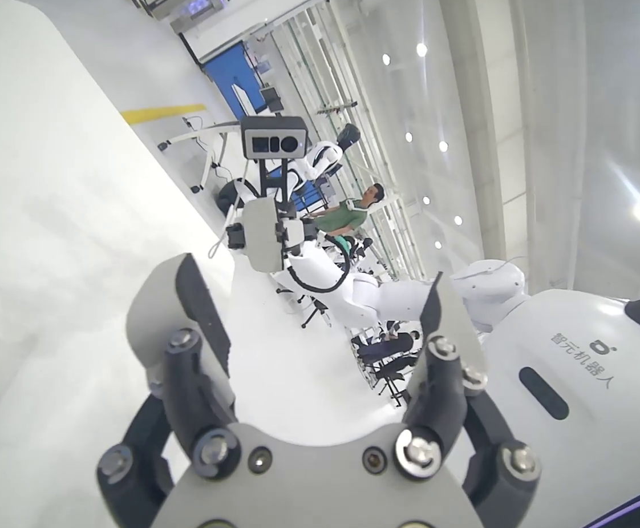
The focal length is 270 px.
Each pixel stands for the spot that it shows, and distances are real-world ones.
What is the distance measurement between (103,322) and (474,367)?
13.46 inches

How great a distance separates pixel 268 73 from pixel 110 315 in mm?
5821

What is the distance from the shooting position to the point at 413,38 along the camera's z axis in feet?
13.140

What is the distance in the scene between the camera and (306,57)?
483.2 centimetres

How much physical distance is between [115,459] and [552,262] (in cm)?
562.0

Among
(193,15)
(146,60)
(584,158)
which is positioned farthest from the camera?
(193,15)

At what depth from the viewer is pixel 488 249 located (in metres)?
5.414

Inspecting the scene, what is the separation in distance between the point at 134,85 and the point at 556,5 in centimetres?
392.5

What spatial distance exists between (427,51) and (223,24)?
3101mm

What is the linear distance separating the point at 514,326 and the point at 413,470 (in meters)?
0.427

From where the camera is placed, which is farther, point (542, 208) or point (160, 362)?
point (542, 208)

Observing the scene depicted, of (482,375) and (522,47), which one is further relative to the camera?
(522,47)

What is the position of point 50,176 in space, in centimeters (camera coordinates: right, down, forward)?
(-31.5, -10.3, 29.9)

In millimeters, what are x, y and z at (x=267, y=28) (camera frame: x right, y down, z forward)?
(-828, -3667, 4120)

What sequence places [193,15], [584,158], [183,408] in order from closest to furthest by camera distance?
[183,408] < [584,158] < [193,15]

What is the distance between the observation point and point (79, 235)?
303 mm

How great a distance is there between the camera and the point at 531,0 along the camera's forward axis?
8.216 ft

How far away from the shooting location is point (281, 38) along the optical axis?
465.6cm

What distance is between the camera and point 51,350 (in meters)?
0.218

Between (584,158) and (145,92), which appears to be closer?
(145,92)

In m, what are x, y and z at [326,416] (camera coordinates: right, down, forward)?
(0.060, 1.366, 2.389)

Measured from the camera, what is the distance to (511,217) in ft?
14.780

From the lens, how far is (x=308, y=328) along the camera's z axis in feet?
10.614
